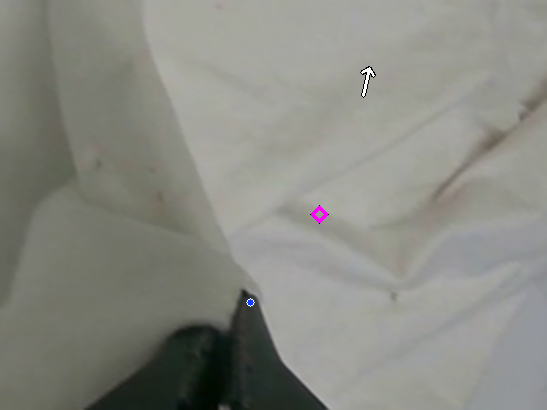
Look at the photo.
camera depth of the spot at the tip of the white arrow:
391 millimetres
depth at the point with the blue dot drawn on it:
141 millimetres
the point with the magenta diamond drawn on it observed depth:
388 millimetres
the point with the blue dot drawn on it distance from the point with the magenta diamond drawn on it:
249 millimetres
